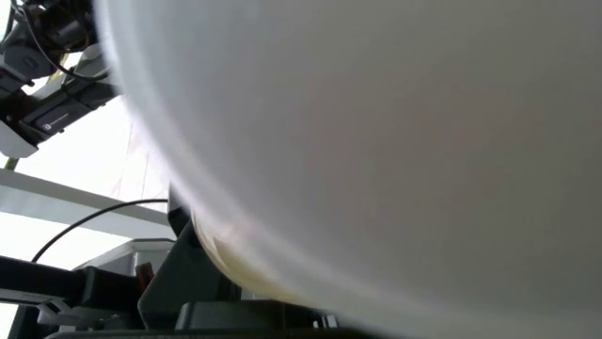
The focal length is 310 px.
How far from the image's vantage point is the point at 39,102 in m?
0.46

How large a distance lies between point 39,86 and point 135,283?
0.35 meters

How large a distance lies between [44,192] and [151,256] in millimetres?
1091

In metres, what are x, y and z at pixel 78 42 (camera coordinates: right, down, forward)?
(-0.291, -0.164, 0.403)

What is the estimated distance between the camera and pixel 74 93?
448 millimetres

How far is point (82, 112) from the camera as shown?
473 mm

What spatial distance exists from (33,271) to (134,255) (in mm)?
148

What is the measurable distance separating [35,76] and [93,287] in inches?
12.46

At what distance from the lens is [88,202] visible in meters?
1.27

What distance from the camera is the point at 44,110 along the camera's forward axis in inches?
18.11

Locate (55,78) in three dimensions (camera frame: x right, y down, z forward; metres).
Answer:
(-0.360, -0.131, 0.451)

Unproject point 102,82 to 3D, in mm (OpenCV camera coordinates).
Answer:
(-287, -124, 447)

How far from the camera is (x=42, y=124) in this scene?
18.69 inches

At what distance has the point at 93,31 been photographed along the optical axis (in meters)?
0.40

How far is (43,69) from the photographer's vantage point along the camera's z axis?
41.2cm

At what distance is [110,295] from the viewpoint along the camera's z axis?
306mm
